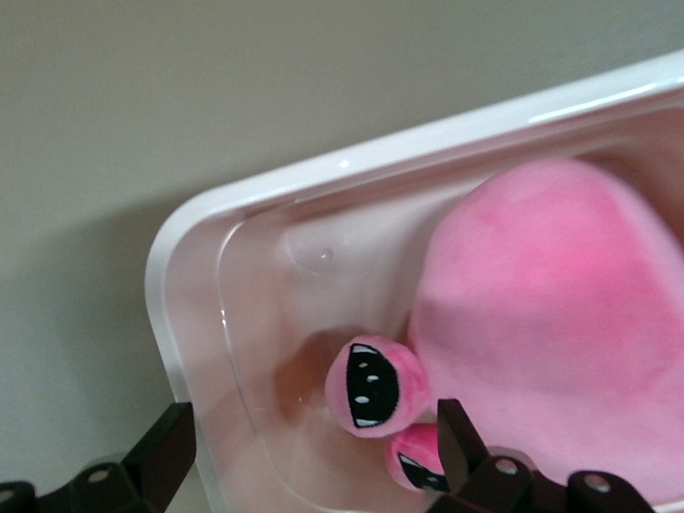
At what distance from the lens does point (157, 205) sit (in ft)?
1.211

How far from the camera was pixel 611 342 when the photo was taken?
17.9cm

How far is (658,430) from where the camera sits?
177mm

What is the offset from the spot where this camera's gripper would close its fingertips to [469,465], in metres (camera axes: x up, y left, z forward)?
(0.003, -0.045, -0.051)

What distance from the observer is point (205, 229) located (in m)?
0.218

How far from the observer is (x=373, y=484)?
292mm

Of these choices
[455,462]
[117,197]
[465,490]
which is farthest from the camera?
[117,197]

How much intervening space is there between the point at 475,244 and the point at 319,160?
8.6cm

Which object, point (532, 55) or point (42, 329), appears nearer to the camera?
point (532, 55)

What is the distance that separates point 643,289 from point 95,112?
1.392ft

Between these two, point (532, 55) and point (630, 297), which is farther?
point (532, 55)

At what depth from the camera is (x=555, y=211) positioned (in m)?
0.191

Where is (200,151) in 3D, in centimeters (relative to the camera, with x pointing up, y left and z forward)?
(9.1, 12.2, 35.0)

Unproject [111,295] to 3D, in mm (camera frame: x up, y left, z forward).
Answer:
(-36, 227, 400)

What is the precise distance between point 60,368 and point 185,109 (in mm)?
309

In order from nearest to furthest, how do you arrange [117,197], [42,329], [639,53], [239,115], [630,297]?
1. [630,297]
2. [639,53]
3. [239,115]
4. [117,197]
5. [42,329]

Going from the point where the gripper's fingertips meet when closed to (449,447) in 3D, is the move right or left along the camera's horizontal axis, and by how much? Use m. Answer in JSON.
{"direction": "right", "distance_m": 0.045}

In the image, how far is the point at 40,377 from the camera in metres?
0.446

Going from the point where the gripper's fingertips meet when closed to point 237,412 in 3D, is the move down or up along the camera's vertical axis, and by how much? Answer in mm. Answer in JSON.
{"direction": "down", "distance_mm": 37}

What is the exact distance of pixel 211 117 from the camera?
34.2 centimetres

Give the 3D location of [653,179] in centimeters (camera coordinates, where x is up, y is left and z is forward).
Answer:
(5.4, -21.0, 27.8)

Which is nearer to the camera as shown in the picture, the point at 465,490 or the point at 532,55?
the point at 465,490

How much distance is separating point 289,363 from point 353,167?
0.199 metres

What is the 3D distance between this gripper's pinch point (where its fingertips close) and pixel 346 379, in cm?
8.4

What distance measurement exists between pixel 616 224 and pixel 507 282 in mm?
53

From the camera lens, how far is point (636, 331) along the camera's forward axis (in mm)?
176

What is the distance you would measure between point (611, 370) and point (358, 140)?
0.224 meters
